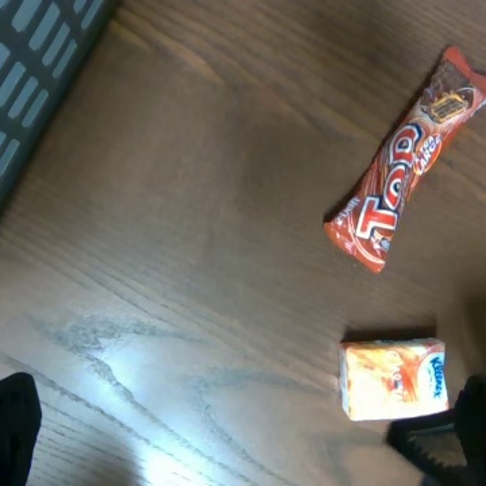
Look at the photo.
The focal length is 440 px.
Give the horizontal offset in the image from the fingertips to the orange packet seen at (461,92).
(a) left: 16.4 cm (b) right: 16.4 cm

b

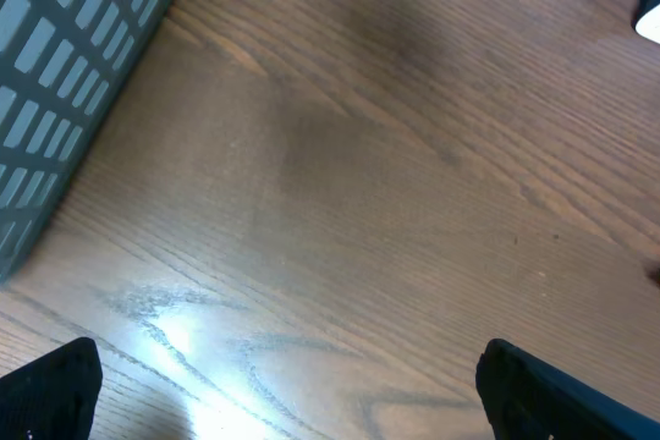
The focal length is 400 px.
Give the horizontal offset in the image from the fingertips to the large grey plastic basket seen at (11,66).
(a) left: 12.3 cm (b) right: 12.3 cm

a

